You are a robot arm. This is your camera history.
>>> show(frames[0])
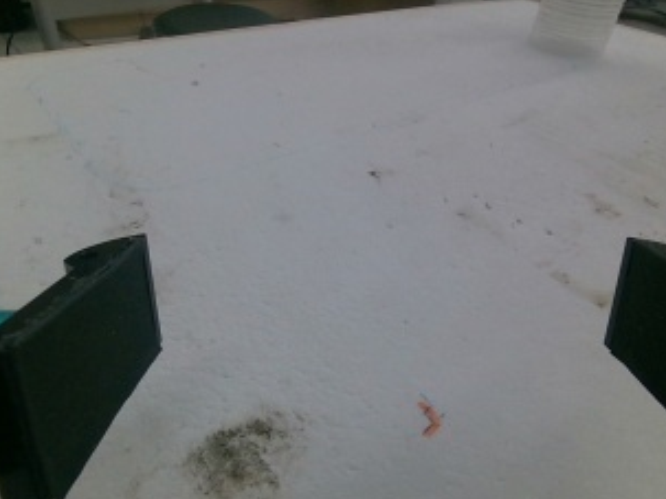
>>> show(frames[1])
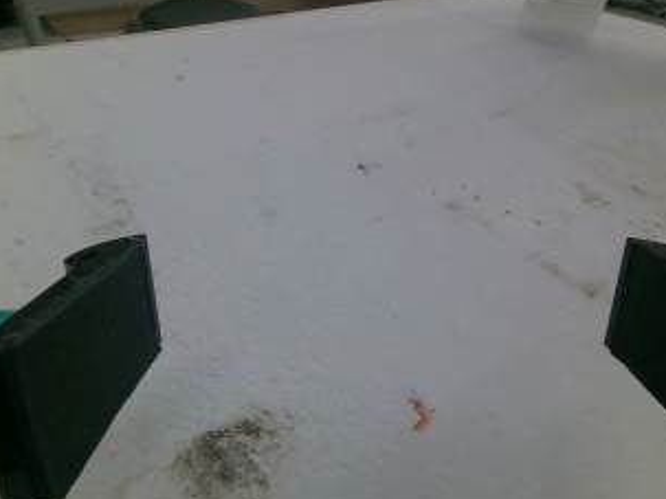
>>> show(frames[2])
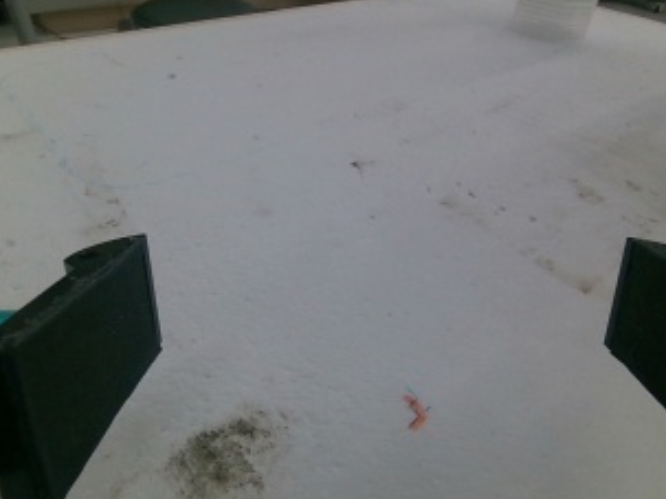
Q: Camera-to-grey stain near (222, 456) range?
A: 0.124 m
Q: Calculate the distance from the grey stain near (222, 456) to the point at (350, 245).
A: 0.097 m
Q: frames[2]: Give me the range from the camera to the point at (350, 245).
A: 0.195 m
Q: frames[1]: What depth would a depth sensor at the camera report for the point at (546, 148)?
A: 0.279 m
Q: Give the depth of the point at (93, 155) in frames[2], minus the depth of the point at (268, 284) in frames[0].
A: 0.056 m
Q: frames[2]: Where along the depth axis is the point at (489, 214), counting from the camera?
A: 0.218 m
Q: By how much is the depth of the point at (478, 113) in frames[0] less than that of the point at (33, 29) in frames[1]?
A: 1.156 m
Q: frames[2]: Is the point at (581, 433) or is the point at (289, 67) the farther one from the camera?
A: the point at (289, 67)
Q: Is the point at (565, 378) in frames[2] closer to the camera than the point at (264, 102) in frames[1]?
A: yes
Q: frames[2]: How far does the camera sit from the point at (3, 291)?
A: 0.163 m
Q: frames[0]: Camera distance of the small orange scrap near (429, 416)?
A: 0.140 m
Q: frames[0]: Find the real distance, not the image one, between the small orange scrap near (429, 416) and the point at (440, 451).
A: 0.011 m
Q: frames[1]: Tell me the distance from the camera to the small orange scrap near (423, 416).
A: 0.138 m
